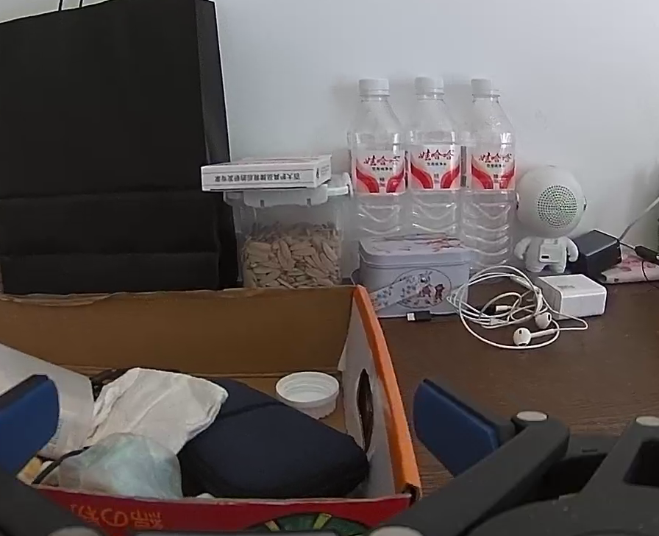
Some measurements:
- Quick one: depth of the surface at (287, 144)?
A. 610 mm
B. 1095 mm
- A. 610 mm
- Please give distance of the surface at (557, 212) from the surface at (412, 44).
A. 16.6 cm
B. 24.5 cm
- B. 24.5 cm
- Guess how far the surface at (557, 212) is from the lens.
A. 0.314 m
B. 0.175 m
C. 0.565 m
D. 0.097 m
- C. 0.565 m
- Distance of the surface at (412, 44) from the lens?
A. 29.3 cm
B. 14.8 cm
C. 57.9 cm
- C. 57.9 cm
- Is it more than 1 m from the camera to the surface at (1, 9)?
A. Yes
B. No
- B. No
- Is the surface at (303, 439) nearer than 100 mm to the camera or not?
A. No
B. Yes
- A. No
